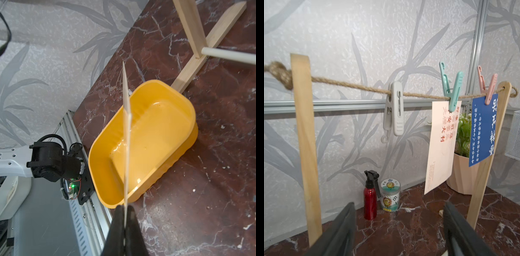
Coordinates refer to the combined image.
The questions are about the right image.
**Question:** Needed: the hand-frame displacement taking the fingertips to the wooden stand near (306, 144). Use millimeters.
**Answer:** 78 mm left; 22 mm up; 39 mm forward.

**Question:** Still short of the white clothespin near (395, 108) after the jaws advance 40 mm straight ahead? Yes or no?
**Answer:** Yes.

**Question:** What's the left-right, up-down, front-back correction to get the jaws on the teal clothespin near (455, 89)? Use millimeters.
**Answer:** 88 mm right; 36 mm up; 161 mm forward.

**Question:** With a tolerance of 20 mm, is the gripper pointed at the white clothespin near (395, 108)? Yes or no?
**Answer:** No.

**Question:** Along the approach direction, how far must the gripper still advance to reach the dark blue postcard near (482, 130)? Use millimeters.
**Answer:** Roughly 219 mm.

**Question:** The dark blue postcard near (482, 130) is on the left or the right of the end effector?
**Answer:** Right.

